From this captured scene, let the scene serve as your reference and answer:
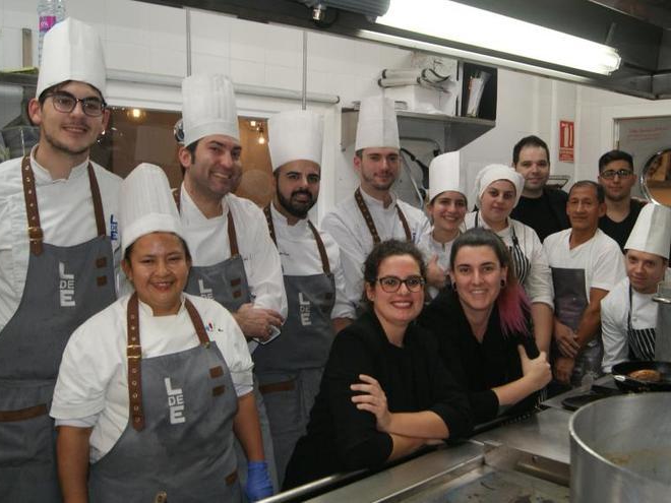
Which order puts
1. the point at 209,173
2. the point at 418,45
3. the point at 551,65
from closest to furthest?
1. the point at 418,45
2. the point at 551,65
3. the point at 209,173

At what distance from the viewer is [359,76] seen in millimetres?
4322

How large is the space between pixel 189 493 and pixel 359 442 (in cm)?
54

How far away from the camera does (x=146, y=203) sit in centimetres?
188

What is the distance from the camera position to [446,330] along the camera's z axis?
2.16 m

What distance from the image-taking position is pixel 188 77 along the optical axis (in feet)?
7.75

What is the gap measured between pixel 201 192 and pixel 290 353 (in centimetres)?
71

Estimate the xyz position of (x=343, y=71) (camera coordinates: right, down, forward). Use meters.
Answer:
(0.05, -1.15, 4.24)

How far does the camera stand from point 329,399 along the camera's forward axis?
5.84 ft

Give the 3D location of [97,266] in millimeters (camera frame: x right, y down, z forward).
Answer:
(-725, 46, 2033)

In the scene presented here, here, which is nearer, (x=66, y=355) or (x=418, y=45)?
(x=418, y=45)

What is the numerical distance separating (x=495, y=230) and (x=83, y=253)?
5.99 feet

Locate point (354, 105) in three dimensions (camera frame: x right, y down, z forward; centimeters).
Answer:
(11, -88, 396)

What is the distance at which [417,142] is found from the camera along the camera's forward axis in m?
4.54

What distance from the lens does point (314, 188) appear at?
103 inches

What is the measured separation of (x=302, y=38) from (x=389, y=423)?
2971mm

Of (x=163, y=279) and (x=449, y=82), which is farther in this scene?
(x=449, y=82)

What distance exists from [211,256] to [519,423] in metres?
1.14

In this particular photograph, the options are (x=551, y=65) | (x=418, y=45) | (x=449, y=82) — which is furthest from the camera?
(x=449, y=82)

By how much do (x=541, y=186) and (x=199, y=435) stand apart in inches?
101

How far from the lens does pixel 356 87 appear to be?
4.31 m

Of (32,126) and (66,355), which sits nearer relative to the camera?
(66,355)

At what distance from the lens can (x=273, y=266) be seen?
236 cm
